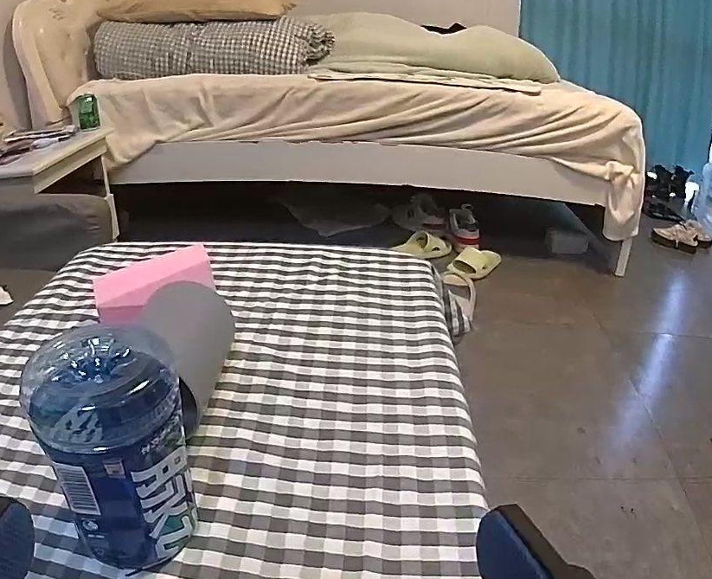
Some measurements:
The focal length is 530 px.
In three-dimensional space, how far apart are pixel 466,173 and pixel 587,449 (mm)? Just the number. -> 974
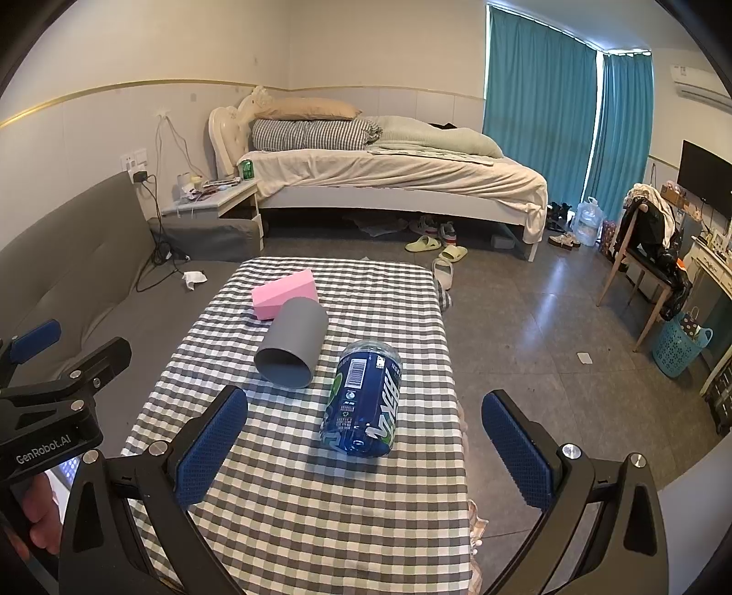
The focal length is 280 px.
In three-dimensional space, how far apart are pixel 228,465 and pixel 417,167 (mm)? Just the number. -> 1638
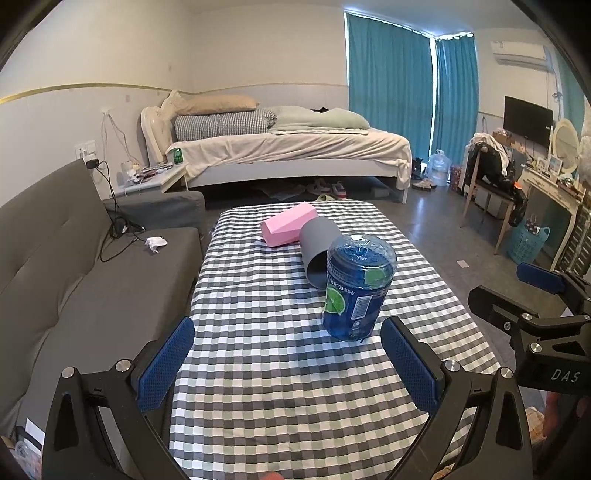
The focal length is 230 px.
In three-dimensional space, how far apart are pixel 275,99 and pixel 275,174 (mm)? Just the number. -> 1757
